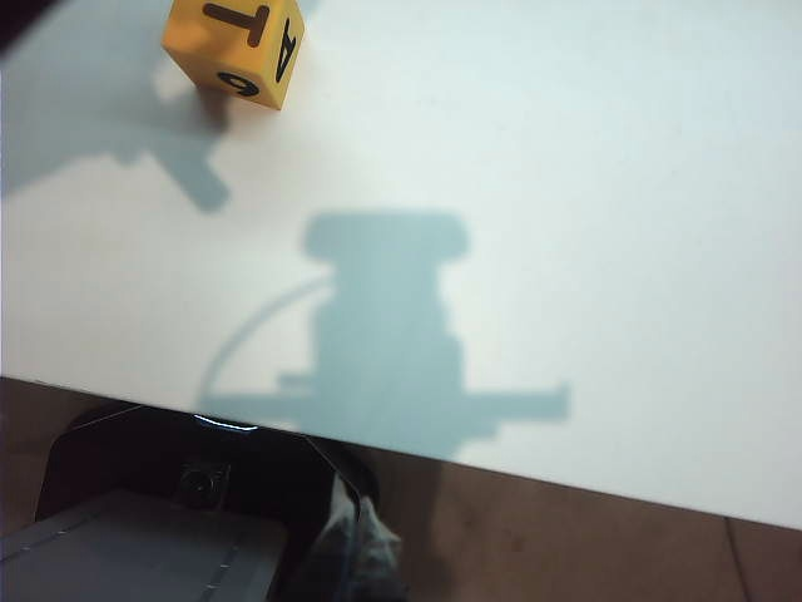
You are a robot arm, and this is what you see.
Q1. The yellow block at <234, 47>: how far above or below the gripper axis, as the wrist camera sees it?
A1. up 41 millimeters

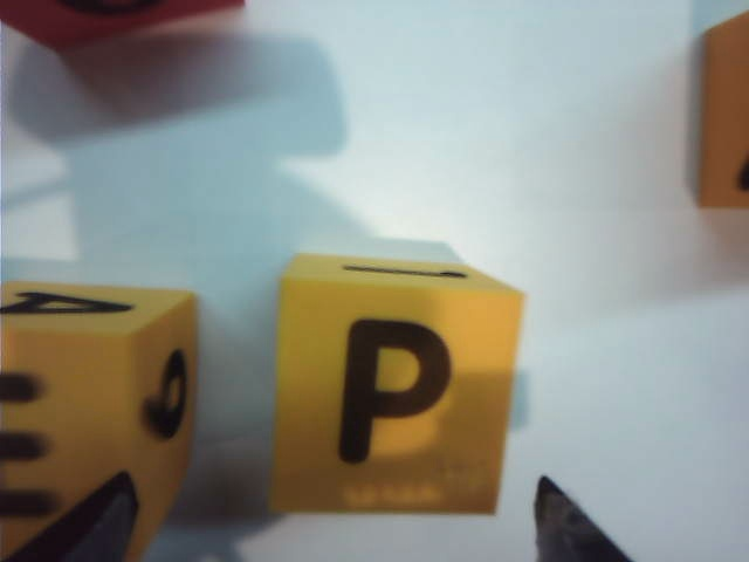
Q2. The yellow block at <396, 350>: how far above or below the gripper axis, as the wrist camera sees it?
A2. up 16 millimeters

